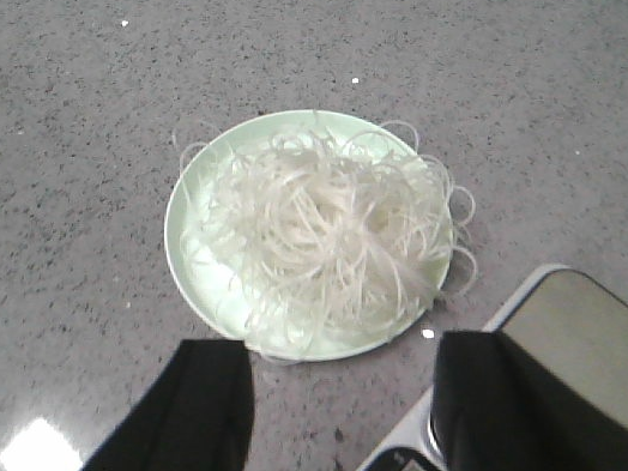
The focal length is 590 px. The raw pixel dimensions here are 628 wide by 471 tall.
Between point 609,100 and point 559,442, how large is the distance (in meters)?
0.460

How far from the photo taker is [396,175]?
1.263ft

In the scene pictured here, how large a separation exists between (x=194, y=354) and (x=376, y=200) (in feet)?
0.801

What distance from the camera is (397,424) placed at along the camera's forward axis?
34.2 centimetres

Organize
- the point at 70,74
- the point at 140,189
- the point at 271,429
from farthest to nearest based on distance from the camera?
1. the point at 70,74
2. the point at 140,189
3. the point at 271,429

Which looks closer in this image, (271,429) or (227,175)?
(271,429)

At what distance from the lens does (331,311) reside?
1.123 ft

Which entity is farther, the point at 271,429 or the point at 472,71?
the point at 472,71

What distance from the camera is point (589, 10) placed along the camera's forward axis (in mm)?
514

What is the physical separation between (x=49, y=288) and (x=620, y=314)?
0.340 m

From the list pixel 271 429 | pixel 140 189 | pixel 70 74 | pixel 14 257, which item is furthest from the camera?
pixel 70 74

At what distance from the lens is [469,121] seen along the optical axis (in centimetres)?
44.8

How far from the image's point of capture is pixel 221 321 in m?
0.349

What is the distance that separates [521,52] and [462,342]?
44.4cm

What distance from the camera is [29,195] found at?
399 millimetres

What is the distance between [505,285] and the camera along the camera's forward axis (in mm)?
385

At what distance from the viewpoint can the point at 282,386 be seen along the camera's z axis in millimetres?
349

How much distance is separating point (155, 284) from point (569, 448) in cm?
32.7

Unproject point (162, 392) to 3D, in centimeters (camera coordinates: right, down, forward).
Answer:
(-2.3, 2.4, 9.2)

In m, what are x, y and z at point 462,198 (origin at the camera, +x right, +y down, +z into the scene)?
(0.105, -0.026, 0.415)

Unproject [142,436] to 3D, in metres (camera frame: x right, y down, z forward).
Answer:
(-0.023, 0.027, 0.082)

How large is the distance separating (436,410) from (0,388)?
312 millimetres

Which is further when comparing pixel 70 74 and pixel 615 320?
pixel 70 74
